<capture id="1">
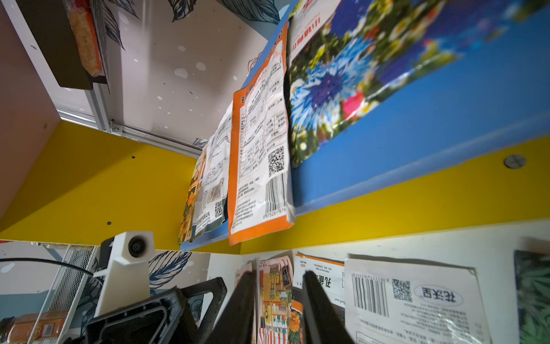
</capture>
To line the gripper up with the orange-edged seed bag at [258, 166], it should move 14 mm to the left and 25 mm up.
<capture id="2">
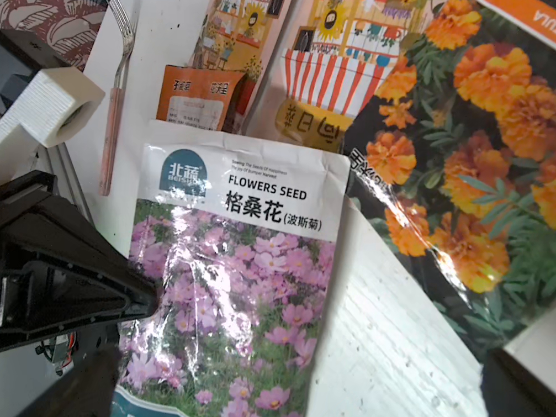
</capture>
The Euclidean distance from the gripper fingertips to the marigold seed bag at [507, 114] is 125 mm.
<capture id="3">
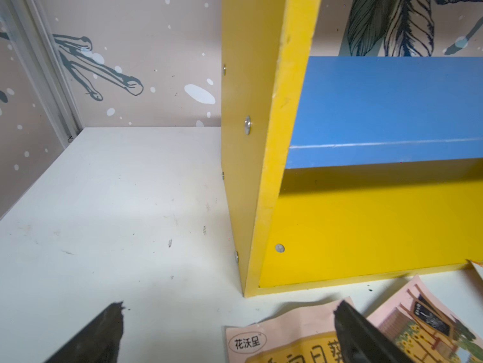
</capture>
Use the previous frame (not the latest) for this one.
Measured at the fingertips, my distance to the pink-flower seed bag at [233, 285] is 108 mm.
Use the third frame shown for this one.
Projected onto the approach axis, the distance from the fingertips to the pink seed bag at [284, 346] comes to 32 mm.
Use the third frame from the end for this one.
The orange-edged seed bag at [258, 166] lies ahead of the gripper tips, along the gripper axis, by 69 mm.
